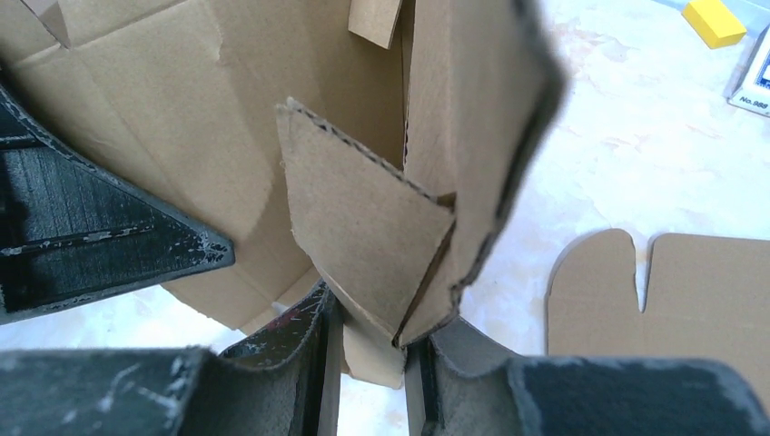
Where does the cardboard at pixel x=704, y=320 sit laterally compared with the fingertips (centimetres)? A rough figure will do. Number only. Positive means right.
+21
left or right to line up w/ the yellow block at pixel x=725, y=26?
right
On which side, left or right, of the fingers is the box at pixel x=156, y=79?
left
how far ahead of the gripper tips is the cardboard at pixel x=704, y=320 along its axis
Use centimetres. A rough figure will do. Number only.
3
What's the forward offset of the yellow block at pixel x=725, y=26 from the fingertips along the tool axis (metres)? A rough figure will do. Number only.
0.26
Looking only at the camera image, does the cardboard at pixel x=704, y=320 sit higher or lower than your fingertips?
lower
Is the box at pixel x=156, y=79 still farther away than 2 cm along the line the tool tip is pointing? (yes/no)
yes
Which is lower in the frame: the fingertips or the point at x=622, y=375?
the point at x=622, y=375
